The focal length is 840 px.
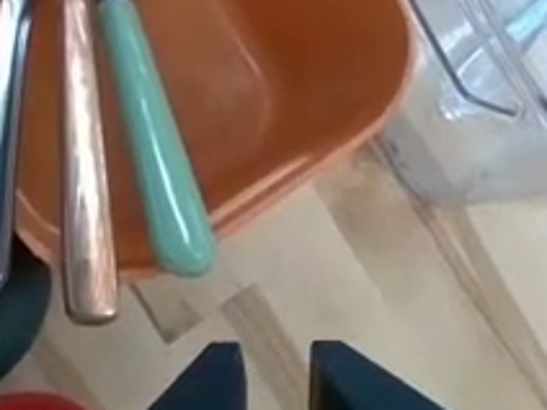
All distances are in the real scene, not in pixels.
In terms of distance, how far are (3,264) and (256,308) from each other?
0.399 feet

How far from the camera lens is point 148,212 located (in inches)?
9.15

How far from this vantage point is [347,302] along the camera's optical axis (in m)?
0.348

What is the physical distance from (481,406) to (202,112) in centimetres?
17.5

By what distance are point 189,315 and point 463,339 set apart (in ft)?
0.410

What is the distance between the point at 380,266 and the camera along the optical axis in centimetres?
35.7

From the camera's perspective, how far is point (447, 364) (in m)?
0.363

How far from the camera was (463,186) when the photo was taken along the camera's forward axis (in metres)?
0.380

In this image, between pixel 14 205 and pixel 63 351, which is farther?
pixel 63 351

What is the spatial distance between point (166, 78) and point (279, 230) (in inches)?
2.96

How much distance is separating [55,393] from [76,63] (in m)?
0.111

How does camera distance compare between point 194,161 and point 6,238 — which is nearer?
point 6,238

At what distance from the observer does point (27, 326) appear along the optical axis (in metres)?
0.283

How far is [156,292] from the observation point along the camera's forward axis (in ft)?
1.036

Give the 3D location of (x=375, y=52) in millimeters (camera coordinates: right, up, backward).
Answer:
(34, 51, -289)

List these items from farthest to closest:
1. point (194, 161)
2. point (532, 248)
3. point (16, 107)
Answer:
1. point (532, 248)
2. point (194, 161)
3. point (16, 107)

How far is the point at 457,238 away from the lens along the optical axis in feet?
1.231

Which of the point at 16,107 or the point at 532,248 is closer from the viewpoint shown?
the point at 16,107

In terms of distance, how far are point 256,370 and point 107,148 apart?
12.1 centimetres

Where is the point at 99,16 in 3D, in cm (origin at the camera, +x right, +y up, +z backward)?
(-5.6, 6.0, -26.8)

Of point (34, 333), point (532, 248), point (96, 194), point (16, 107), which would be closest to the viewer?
point (96, 194)

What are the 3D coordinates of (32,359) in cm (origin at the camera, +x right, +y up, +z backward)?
(-8.6, -5.5, -29.3)

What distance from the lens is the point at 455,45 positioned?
38.9 cm
